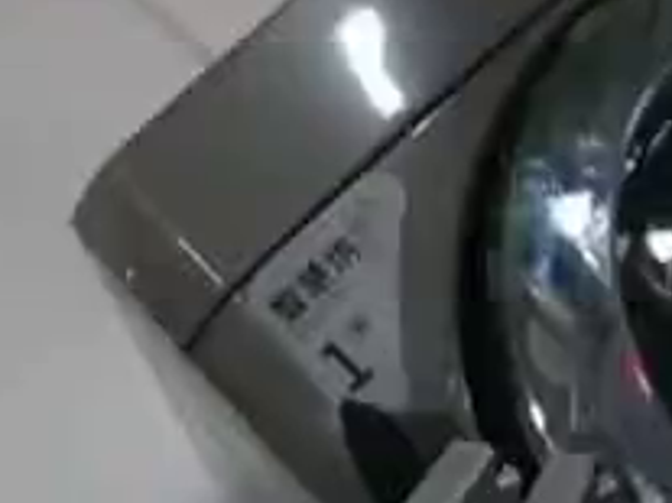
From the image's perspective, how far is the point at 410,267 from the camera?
26.05 inches

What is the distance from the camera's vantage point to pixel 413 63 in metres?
0.731

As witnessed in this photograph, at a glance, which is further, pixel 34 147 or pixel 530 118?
pixel 34 147

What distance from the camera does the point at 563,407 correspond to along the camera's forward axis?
1.948 ft

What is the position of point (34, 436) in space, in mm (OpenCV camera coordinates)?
(-386, 240, 1349)

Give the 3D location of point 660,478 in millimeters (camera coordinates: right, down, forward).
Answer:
(151, 109, 575)

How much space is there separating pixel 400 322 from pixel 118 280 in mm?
192

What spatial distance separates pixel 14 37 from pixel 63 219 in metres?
0.357

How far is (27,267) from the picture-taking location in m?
1.458

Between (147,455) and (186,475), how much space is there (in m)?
0.055

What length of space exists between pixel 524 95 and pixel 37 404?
0.904 m

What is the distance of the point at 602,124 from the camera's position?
0.651 m

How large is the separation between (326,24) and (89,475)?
0.790 m

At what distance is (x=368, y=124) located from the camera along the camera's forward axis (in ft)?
2.314

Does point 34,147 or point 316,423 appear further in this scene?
point 34,147

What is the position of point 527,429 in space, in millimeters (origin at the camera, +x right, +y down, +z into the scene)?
(94, 91, 596)

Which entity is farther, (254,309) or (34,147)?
(34,147)

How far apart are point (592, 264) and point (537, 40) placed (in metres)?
0.188

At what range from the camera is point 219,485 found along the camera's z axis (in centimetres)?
132.1

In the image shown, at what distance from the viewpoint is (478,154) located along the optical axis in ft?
2.261

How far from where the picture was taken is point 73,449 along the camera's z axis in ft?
4.408
